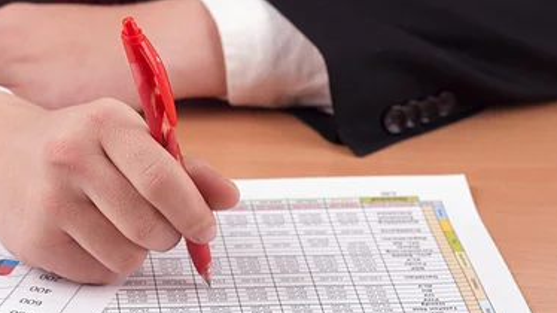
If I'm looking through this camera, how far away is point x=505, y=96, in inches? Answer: 43.1 in.
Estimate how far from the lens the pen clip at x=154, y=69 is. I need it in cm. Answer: 83.4 cm.
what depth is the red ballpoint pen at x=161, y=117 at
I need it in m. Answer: 0.856 m.
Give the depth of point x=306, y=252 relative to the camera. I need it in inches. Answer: 36.0 in.
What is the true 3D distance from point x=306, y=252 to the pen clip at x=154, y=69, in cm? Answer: 14.7 cm.
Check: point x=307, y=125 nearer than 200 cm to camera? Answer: Yes.
